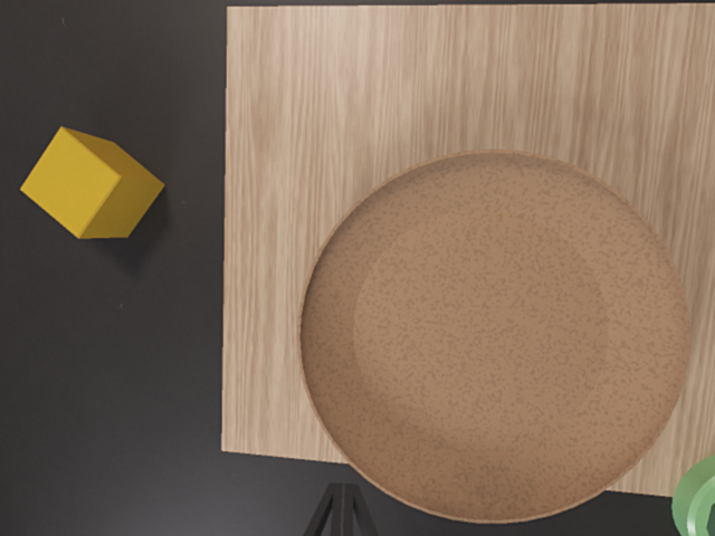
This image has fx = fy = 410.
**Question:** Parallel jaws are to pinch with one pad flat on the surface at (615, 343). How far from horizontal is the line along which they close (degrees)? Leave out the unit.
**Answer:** 66

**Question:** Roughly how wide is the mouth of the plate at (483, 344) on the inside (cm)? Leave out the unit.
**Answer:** 27

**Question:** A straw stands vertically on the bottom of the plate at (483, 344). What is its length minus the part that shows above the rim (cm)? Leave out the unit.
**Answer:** 3

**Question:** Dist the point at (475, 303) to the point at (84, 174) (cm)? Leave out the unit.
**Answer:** 30

